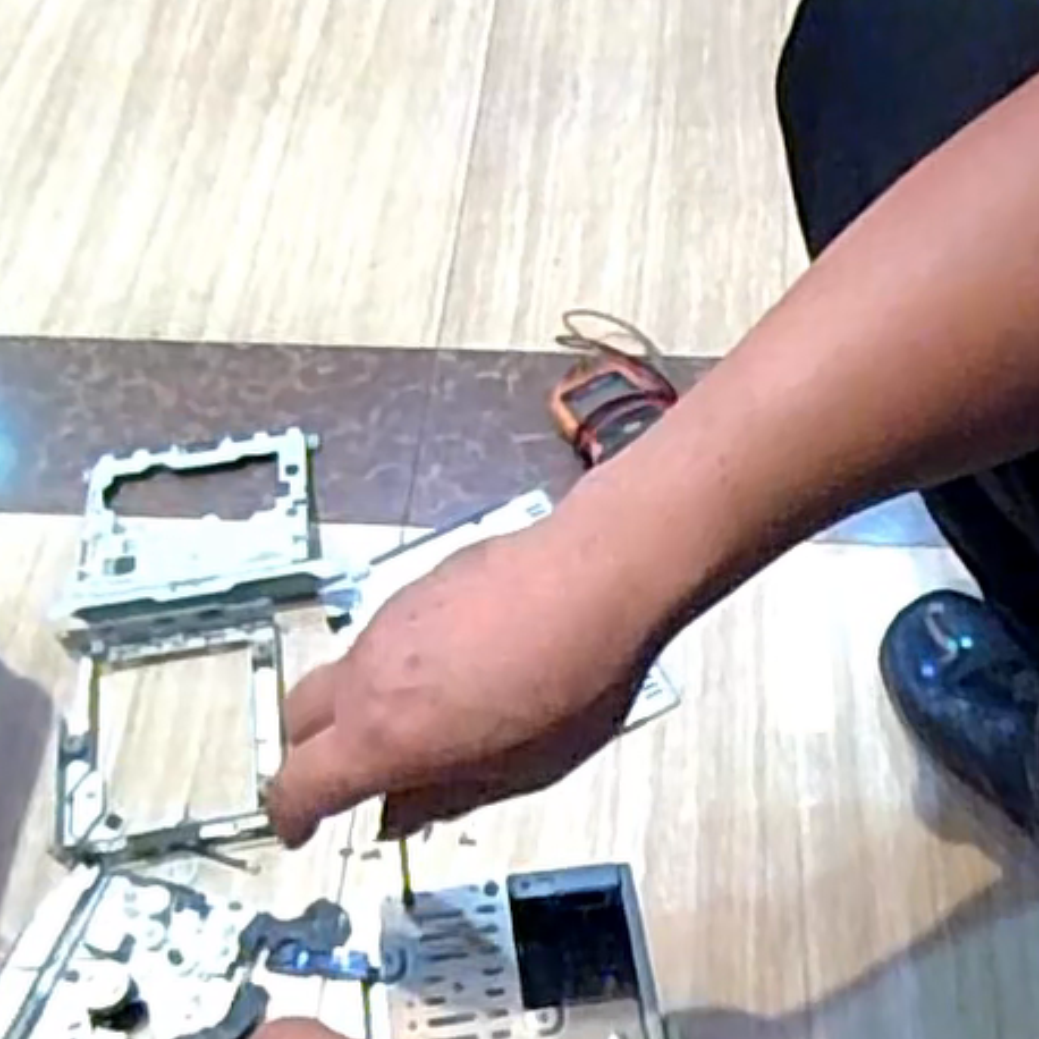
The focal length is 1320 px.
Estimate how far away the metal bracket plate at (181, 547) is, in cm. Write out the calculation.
Endpoints: (62, 608), (333, 568)
Actual size ≈ 17.2 cm
Size in the image = √((333 - 62)² + (608 - 568)²) = 274 px
Distance = focal length · actual size / size in the image = 1320 · 17.2 / 274 = 82.9 cm
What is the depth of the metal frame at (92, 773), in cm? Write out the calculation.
Endpoints: (166, 605), (164, 855)
Actual size ≈ 14.4 cm
Size in the image = √((166 - 164)² + (855 - 605)²) = 250 px
Distance = focal length · actual size / size in the image = 1320 · 14.4 / 250 = 76.0 cm
